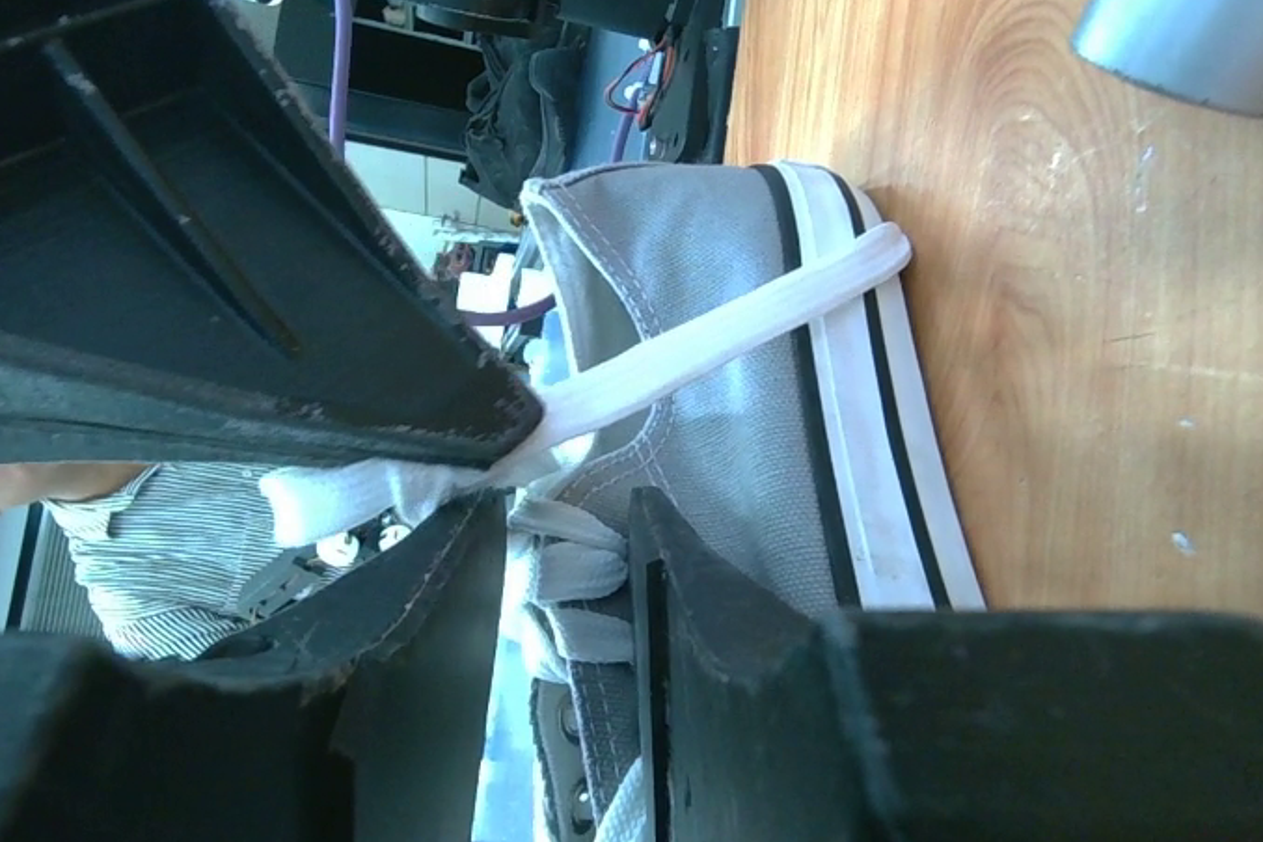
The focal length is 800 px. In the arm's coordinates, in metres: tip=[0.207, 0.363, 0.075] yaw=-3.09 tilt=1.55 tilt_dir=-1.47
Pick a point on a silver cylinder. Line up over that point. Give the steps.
Silver cylinder: at (1221, 30)
Spot straight below the gripper: (576, 498)
Error right in the picture ≈ 0.103 m
Error up in the picture ≈ 0.005 m
Picture right, in the arm's axes = (cos(yaw), sin(yaw)) = (cos(-3.09), sin(-3.09)) = (-0.999, -0.052)
Picture up, in the arm's axes = (-sin(yaw), cos(yaw)) = (0.052, -0.999)
Move = error right × picture right + error up × picture up = 0.103 × (-0.999, -0.052) + 0.005 × (0.052, -0.999) = (-0.103, -0.010) m
Goal = tip + move = (0.207, 0.363) + (-0.103, -0.010) = (0.104, 0.353) m
Distance to move = √((-0.103)² + (-0.010)²) = 0.103 m
Lined up before the move (within 0.02 m)? 0.103 ≥ 0.02, so no
